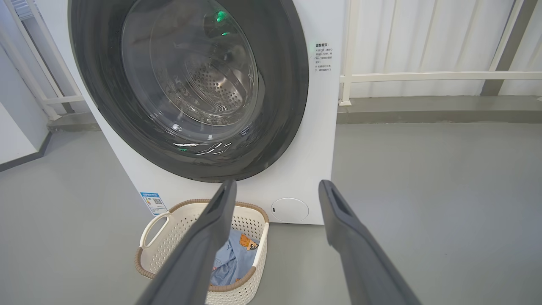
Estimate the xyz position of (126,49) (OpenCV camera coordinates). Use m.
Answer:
(-0.285, -0.204, 0.410)

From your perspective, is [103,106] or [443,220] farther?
[443,220]

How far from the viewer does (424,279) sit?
18.31 inches

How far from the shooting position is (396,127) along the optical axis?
111.4 cm

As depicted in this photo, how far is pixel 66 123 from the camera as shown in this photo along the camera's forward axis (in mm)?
1344

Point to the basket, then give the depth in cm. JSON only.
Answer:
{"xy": [169, 241], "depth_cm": 53.4}

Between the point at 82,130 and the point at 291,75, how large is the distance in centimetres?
164.2

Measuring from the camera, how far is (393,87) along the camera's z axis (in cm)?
125.6

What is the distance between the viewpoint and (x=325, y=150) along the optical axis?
18.02 inches

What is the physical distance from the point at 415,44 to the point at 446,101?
0.391 m

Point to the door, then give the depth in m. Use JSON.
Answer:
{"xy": [288, 84], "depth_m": 0.353}

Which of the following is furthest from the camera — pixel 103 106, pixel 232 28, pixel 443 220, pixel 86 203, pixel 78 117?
pixel 78 117

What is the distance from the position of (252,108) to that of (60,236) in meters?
0.812

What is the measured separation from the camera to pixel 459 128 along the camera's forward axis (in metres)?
1.039

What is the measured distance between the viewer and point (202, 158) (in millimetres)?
481

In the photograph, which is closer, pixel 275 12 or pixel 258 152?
pixel 275 12

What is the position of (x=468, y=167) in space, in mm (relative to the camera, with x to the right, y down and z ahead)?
(762, 62, 777)

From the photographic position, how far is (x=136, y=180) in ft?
1.980

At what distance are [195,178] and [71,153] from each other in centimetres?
118.3
